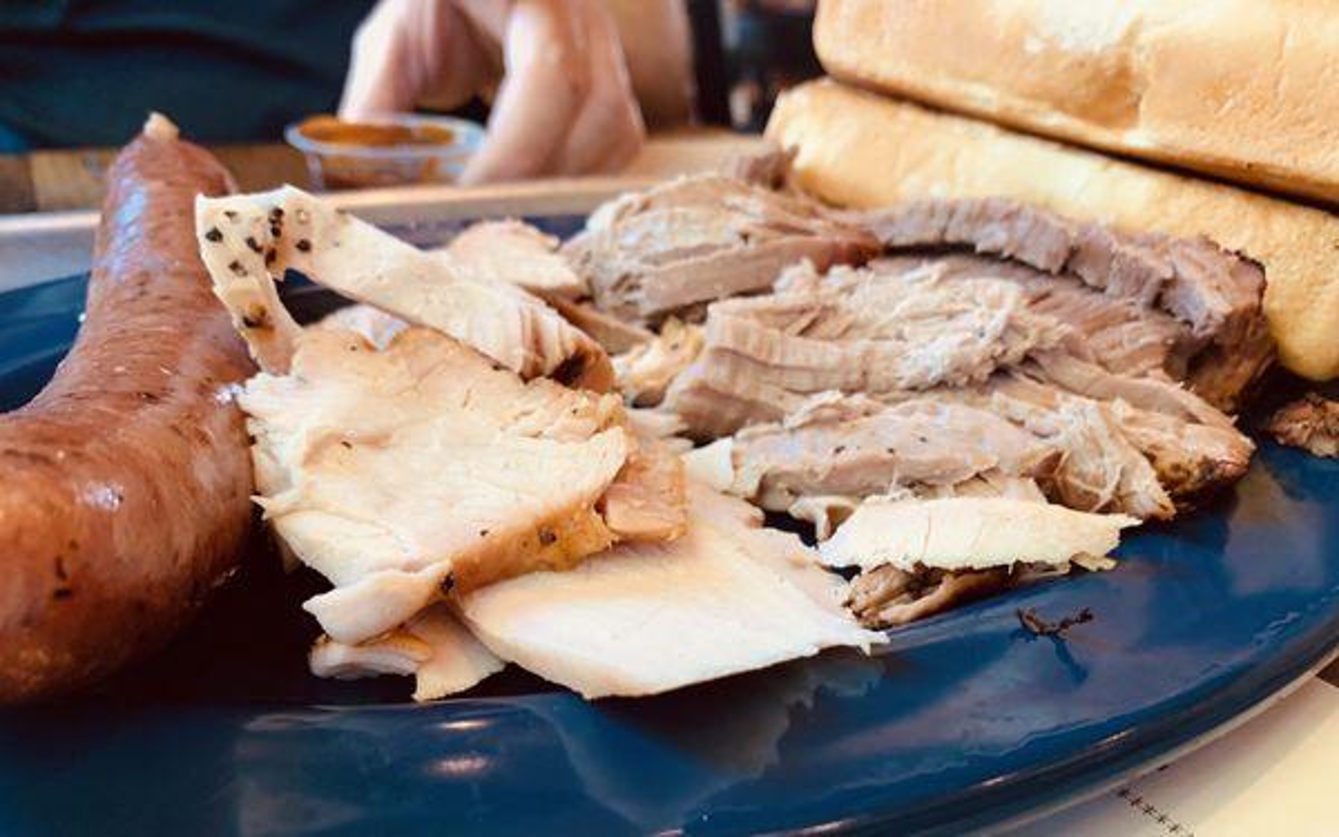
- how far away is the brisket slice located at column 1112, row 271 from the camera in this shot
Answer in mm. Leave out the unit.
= 404
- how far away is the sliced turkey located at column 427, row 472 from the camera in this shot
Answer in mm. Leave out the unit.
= 325
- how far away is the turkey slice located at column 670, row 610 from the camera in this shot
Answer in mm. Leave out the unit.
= 305
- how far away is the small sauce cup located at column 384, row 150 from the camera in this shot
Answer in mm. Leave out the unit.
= 612
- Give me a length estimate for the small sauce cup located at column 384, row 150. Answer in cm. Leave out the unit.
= 6.5
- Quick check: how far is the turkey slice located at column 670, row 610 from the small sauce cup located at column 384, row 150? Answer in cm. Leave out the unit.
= 34.4
